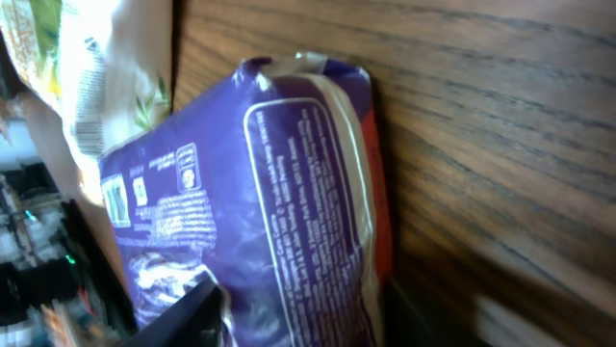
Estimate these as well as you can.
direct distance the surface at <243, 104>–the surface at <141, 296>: 9.4 cm
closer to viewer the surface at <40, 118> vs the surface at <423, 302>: the surface at <423, 302>
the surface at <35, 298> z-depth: 41.3 cm
